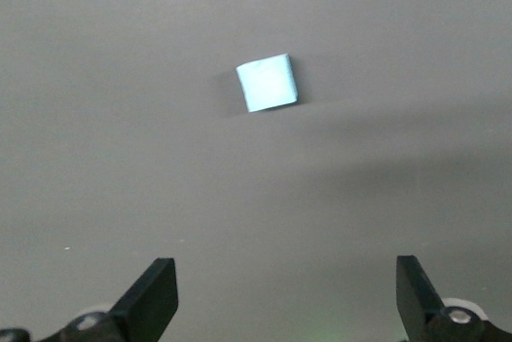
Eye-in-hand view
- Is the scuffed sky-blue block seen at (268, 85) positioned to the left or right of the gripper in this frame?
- Left
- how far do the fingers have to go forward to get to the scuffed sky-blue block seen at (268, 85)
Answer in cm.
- Around 32 centimetres
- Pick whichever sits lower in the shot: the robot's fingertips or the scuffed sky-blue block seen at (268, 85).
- The robot's fingertips
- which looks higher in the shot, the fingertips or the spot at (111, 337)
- The fingertips
